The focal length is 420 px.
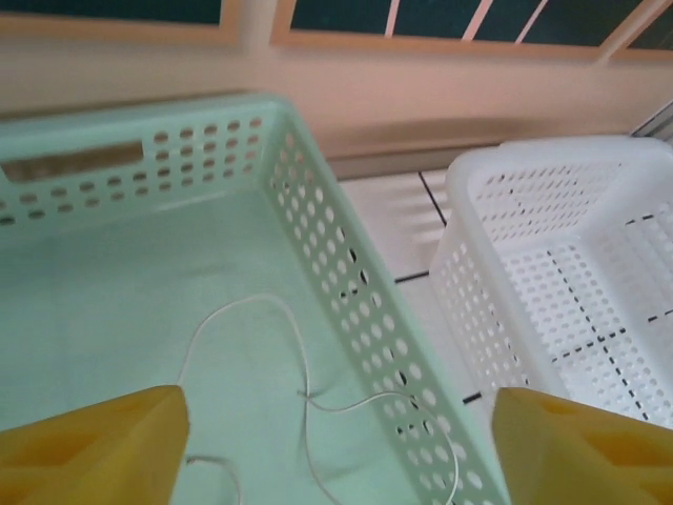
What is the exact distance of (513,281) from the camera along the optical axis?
364 millimetres

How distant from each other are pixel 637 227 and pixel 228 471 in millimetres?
397

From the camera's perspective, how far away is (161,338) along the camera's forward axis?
0.253m

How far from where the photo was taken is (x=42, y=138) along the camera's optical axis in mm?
207

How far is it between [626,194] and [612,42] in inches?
5.66

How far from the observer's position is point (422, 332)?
0.219 m

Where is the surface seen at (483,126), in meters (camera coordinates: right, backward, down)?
(0.156, -0.435, -0.134)

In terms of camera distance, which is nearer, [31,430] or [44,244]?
[31,430]

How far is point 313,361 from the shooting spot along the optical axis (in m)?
0.276

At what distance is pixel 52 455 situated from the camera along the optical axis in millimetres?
72

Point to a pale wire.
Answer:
(306, 370)

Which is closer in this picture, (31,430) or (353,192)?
(31,430)

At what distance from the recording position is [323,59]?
28.4cm

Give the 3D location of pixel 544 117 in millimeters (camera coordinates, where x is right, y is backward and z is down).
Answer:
(235, -463, -154)

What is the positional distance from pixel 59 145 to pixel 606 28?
1.422 ft

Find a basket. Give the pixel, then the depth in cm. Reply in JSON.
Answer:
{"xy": [339, 263], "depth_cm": 26.0}

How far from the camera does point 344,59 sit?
290 millimetres

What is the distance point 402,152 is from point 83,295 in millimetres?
308

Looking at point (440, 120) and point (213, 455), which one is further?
point (440, 120)
